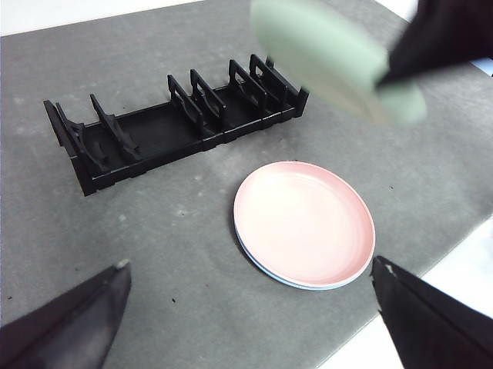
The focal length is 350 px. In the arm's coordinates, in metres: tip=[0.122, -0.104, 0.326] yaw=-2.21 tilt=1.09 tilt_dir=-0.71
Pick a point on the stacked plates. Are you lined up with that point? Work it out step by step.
Stacked plates: pixel (304, 222)
Spot straight below the gripper: below the image
Error right in the image: about 0.110 m
Error up in the image: about 0.235 m
Image right, in the arm's axes = (cos(yaw), sin(yaw)) = (cos(-2.21), sin(-2.21)) = (-0.597, -0.803)
Image up, in the arm's axes = (-sin(yaw), cos(yaw)) = (0.803, -0.597)
Move = error right * image right + error up * image up = 0.110 * (-0.597, -0.803) + 0.235 * (0.803, -0.597) = (0.123, -0.229) m
New position = tip + move = (0.122, -0.104) + (0.123, -0.229) = (0.245, -0.333) m
Length of the move = sqrt(0.123^2 + (-0.229)^2) = 0.260 m
Lined up (within 0.02 m)? 0.260 >= 0.02, so no
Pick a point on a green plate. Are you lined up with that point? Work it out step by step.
Green plate: pixel (332, 58)
Spot straight below the gripper: below the image
Error right in the image: about 0.066 m
Error up in the image: about 0.201 m
Image right, in the arm's axes = (cos(yaw), sin(yaw)) = (cos(-2.21), sin(-2.21)) = (-0.597, -0.803)
Image up, in the arm's axes = (-sin(yaw), cos(yaw)) = (0.803, -0.597)
Move = error right * image right + error up * image up = 0.066 * (-0.597, -0.803) + 0.201 * (0.803, -0.597) = (0.122, -0.173) m
New position = tip + move = (0.122, -0.104) + (0.122, -0.173) = (0.244, -0.277) m
Length of the move = sqrt(0.122^2 + (-0.173)^2) = 0.212 m
Lined up (within 0.02 m)? 0.212 >= 0.02, so no
